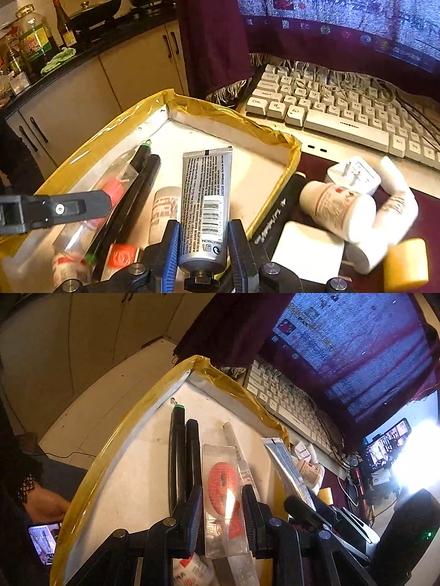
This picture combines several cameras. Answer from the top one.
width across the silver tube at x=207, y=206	2.6 cm
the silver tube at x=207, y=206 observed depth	12.1 cm
